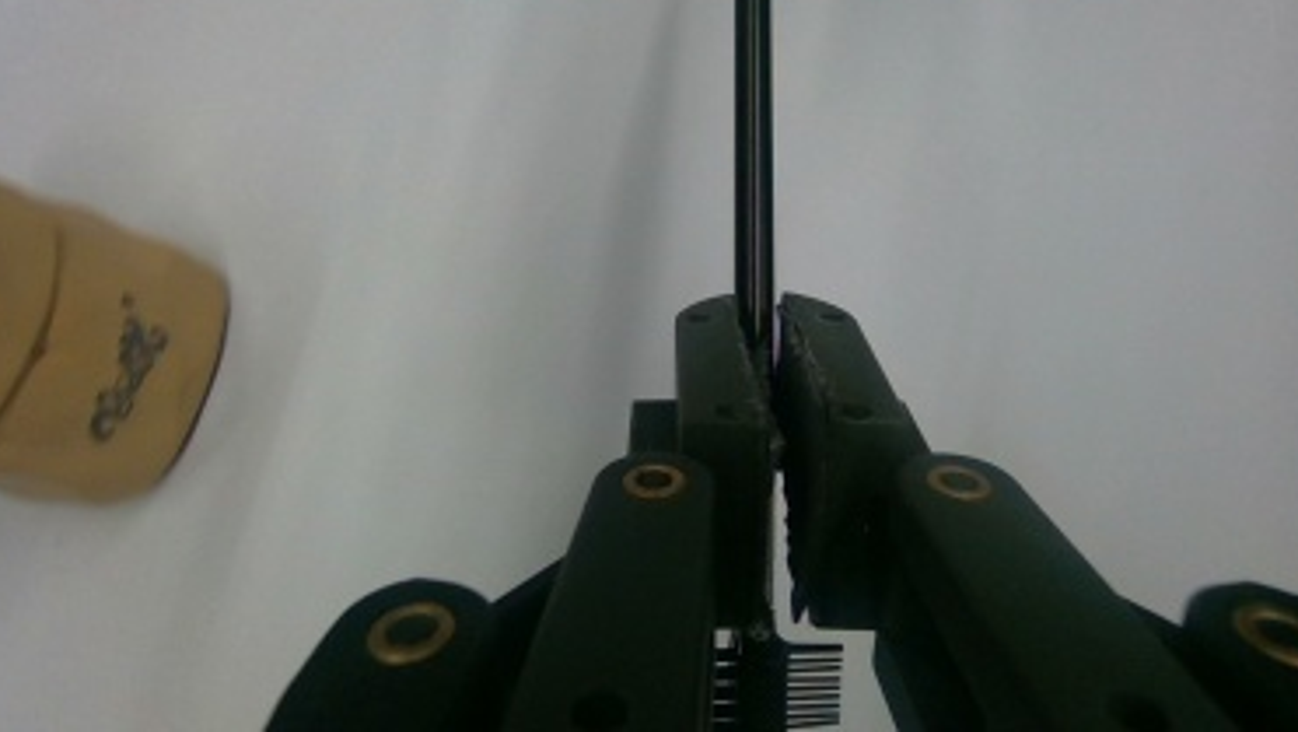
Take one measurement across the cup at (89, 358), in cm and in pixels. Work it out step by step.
Physical span ~ 7.9 cm
Edge pixels: (89, 211), (89, 499)
Span in pixels = 499 - 211 = 288 px
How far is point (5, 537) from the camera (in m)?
0.238
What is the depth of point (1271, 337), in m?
0.188
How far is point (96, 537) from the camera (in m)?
0.232
